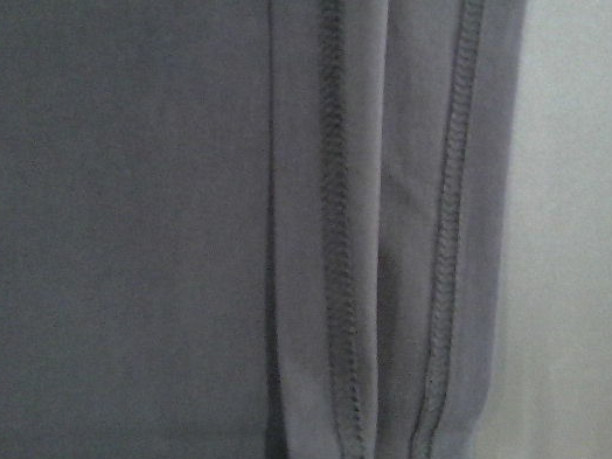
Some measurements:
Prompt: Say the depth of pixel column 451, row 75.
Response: About 6.0 in.

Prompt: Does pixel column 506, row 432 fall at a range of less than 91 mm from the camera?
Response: no

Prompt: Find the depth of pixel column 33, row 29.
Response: 5.6 in from the camera.

